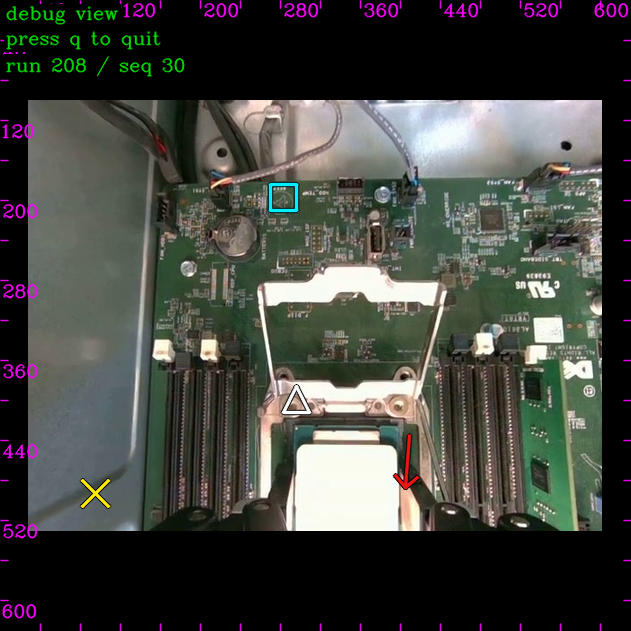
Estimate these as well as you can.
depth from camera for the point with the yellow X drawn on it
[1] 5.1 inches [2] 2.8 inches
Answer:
1
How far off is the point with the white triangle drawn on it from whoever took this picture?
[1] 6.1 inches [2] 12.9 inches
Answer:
1
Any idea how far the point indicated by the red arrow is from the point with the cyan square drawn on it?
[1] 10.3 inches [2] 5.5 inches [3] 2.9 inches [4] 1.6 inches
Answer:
2
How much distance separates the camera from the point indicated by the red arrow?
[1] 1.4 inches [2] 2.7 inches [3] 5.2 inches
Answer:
3
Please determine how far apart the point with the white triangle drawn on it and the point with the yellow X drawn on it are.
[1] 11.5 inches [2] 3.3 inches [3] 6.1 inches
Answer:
2
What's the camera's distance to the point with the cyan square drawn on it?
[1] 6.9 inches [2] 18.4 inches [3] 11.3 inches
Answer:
1
